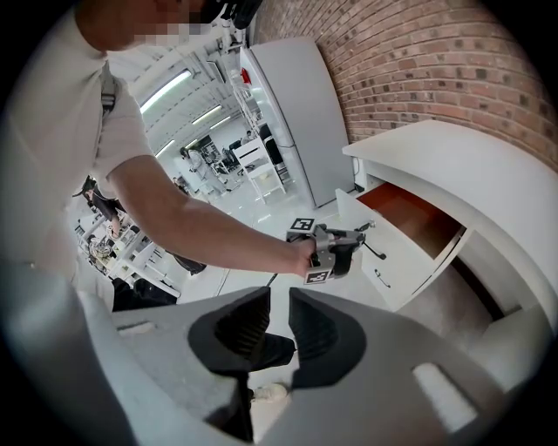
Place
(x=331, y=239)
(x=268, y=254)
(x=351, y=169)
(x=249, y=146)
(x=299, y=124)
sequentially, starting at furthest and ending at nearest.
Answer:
(x=249, y=146)
(x=351, y=169)
(x=299, y=124)
(x=331, y=239)
(x=268, y=254)

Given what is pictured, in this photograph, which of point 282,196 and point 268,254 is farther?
point 282,196

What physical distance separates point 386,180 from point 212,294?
1.495 meters

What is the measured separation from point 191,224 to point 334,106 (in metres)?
1.312

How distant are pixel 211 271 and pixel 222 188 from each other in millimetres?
2478

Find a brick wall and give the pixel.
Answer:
(435,62)

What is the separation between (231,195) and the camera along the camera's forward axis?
311.1 cm

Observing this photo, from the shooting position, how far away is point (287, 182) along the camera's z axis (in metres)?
2.238

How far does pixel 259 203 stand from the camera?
2.104 metres

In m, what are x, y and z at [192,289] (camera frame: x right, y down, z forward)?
(-1.021, 0.782, 1.272)

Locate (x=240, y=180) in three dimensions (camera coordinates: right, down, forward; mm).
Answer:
(-1192, -1250, 3759)

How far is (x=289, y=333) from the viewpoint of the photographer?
676 mm

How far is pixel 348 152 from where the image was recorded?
1.025ft

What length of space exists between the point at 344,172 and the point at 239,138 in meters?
4.899

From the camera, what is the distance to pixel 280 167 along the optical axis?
220.2 cm

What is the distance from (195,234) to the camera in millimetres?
202

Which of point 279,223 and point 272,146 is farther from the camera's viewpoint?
point 272,146

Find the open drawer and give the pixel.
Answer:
(409, 218)

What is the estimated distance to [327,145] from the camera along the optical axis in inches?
40.88
